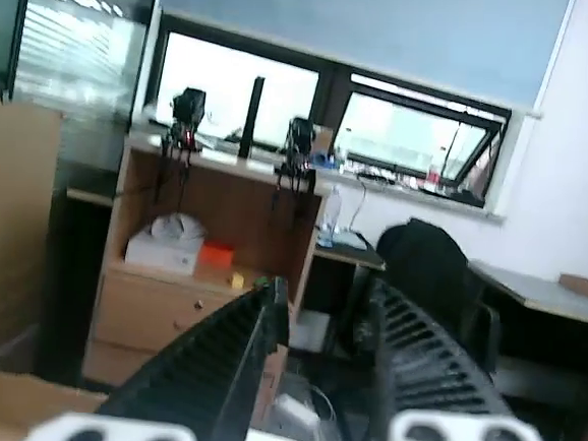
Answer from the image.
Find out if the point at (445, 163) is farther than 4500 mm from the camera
No.

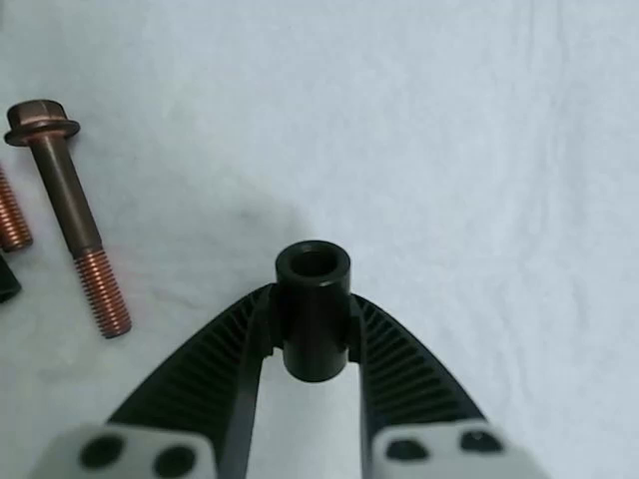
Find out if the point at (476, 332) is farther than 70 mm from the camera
Yes.

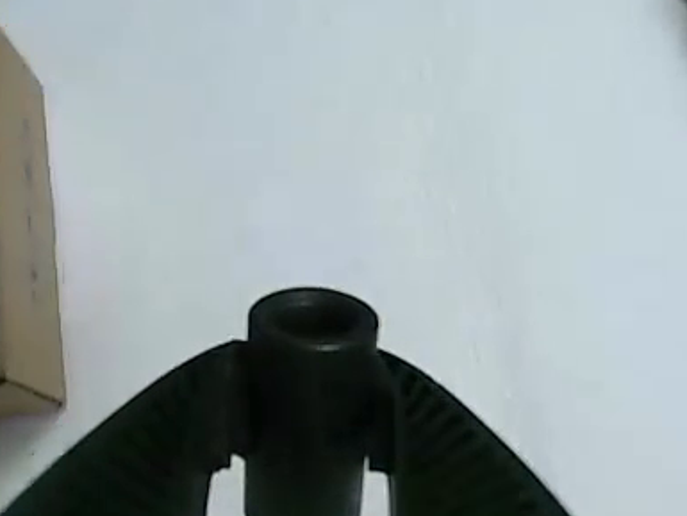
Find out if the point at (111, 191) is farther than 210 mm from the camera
Yes.

